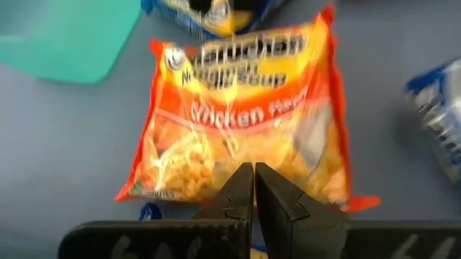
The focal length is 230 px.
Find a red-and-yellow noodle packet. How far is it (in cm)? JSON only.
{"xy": [247, 101], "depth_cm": 12.1}
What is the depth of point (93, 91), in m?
0.207
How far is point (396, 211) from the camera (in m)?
0.117
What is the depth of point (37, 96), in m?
0.226
